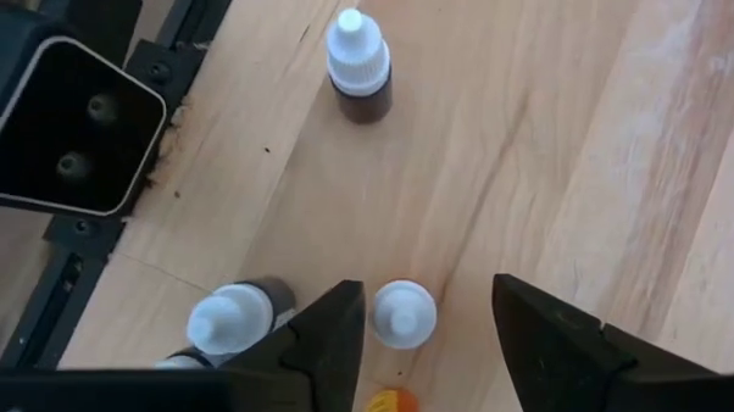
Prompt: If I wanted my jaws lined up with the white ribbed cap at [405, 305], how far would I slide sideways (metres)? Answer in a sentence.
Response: Taken left-right from the claw, the white ribbed cap at [405, 305] is located 0.007 m left.

